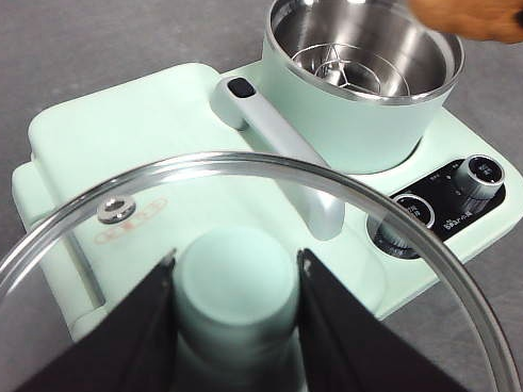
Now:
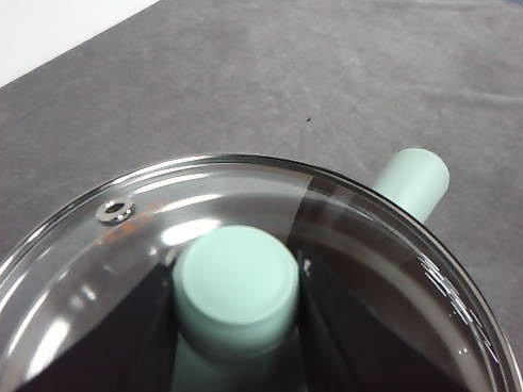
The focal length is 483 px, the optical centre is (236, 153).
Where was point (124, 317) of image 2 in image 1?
on the gripper
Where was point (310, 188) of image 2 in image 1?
moved
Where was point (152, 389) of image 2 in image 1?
on the gripper
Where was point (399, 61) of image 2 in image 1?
out of view
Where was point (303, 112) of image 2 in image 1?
hidden
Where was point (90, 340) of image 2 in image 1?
on the gripper
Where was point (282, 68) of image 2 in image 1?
out of view
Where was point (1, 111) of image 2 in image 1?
out of view
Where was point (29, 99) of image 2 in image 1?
out of view
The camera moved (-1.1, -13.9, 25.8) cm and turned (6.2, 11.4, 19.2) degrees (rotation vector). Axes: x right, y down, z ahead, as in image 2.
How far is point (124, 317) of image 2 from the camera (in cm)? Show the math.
Same point in image 1: it moves with the camera, so can't triangulate
Depth by eye ≈ 8.9 cm
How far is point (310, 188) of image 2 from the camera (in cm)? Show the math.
Same point in image 1: it moved, so can't triangulate
Depth by eye ≈ 19.0 cm
